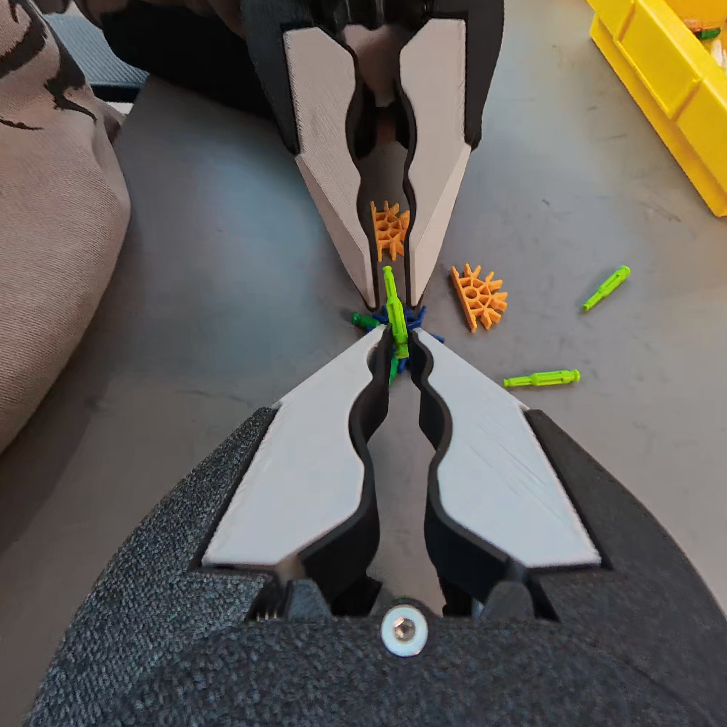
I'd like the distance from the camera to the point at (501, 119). 263 mm
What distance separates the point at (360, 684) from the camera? 46 mm
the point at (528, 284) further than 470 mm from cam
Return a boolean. false
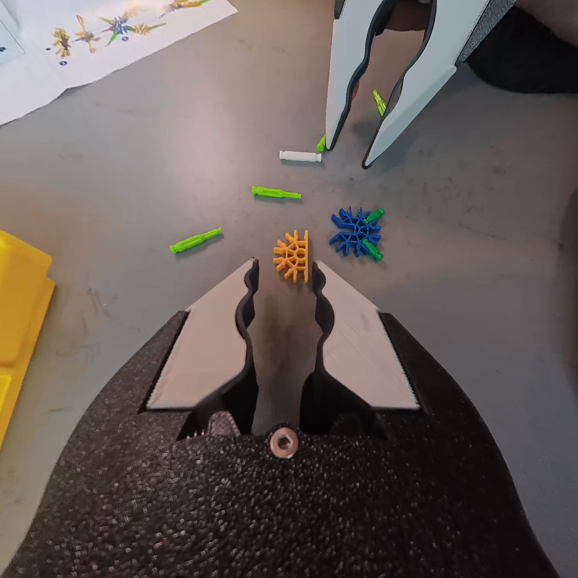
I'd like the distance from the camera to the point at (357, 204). 184 mm
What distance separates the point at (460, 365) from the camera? 149 mm
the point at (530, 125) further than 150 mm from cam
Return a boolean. true
